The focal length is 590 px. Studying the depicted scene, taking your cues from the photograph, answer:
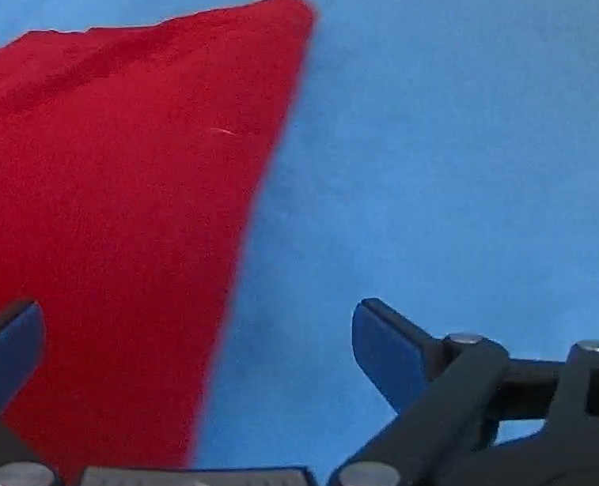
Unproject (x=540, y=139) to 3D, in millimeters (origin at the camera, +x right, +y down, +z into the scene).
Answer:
(118, -47, 270)

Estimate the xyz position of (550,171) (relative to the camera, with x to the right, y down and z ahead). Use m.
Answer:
(0.116, -0.029, 0.256)

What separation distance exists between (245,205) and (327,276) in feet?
0.154

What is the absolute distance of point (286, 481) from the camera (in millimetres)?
61

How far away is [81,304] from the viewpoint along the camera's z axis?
0.194 m

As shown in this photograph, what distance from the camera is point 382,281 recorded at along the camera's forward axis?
0.225m

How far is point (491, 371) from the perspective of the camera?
0.292ft

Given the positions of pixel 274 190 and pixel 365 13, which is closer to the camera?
pixel 274 190

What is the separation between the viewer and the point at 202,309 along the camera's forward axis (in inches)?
8.12

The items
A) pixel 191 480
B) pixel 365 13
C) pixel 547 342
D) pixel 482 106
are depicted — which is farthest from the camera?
pixel 365 13

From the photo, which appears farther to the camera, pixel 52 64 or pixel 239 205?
pixel 52 64

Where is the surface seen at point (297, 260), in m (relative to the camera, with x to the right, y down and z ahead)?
(-0.001, 0.007, 0.235)

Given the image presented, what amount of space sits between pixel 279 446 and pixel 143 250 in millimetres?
90

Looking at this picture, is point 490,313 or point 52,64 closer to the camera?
point 490,313

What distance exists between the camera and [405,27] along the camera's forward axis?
35.0cm

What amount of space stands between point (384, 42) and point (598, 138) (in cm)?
14.1

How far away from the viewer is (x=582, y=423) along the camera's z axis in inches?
2.77

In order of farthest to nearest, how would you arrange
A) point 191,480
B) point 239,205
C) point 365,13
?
1. point 365,13
2. point 239,205
3. point 191,480

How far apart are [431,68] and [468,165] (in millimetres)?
83

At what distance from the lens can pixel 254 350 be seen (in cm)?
20.8

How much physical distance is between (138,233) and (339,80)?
151mm

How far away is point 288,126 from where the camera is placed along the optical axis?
29.3 centimetres

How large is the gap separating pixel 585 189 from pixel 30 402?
236 millimetres
